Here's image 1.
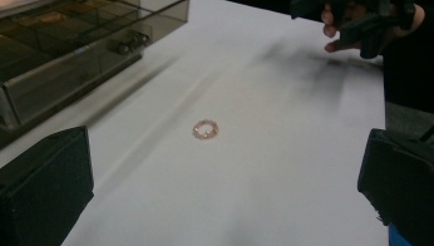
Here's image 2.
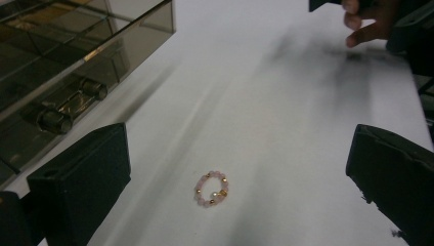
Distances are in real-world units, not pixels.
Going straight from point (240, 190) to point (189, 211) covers 41 millimeters.
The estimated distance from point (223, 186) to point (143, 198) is 61 millimeters.
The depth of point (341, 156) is 198 millimeters.
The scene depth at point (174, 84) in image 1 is 341 millimeters.
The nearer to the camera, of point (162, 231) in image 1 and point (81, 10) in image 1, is point (162, 231) in image 1.
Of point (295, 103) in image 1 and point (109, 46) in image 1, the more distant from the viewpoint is point (295, 103) in image 1.
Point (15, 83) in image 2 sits 146 millimeters from the camera.
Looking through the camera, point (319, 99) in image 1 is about 355 millimeters away.
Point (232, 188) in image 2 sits 174 millimeters from the camera.
